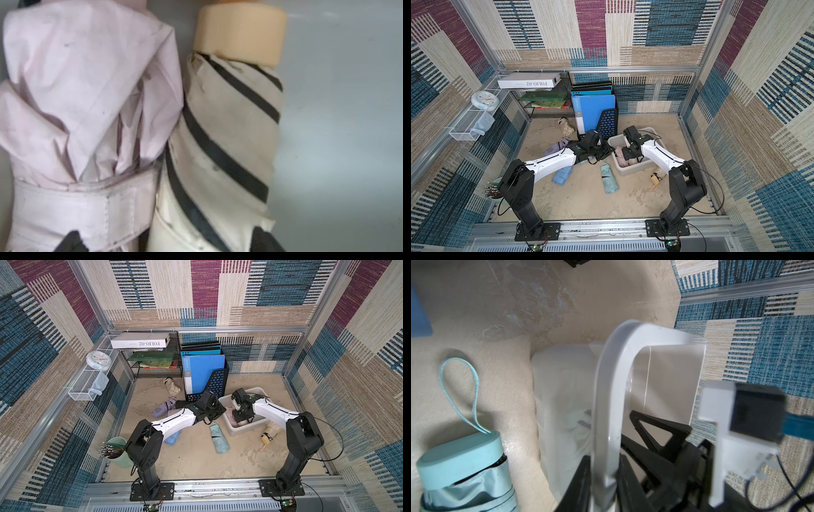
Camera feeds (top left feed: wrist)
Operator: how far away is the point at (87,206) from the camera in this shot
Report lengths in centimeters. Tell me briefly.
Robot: Estimated at 12.5 cm.
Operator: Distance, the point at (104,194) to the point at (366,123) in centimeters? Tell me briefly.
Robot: About 15.9 cm apart.
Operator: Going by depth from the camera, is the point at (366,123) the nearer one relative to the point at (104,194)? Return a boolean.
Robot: false
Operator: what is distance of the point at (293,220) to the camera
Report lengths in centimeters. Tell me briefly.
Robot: Close to 20.2 cm.
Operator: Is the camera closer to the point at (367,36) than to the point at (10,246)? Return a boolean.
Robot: false
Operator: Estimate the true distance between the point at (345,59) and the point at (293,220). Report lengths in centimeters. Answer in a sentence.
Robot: That's roughly 9.9 cm.
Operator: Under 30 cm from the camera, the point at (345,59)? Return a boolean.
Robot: true
